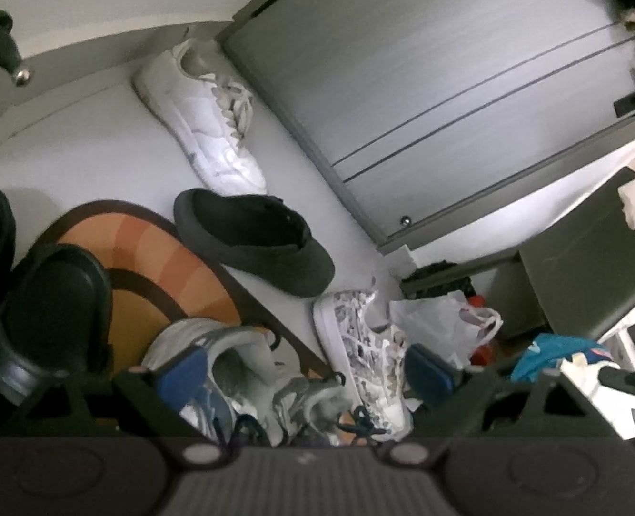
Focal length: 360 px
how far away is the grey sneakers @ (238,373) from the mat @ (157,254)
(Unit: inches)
6.8 inches
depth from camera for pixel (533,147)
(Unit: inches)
29.5 inches
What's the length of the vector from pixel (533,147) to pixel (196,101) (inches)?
31.1 inches
